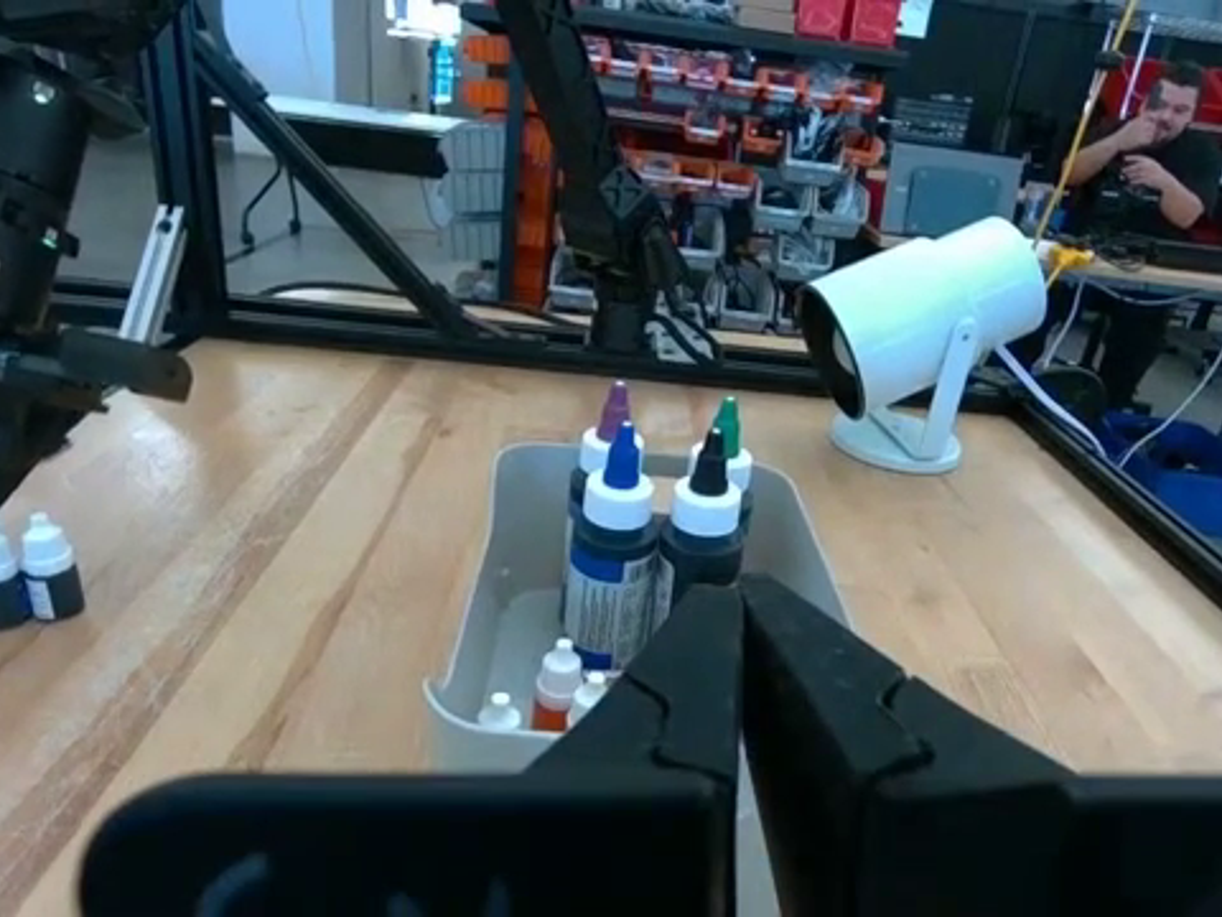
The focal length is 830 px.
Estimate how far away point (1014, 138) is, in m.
3.852
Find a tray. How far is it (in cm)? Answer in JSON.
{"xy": [512, 610], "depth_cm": 40.4}
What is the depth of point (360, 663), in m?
0.361
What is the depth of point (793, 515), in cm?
37.1
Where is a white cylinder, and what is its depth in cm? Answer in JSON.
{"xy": [882, 309], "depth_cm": 56.5}
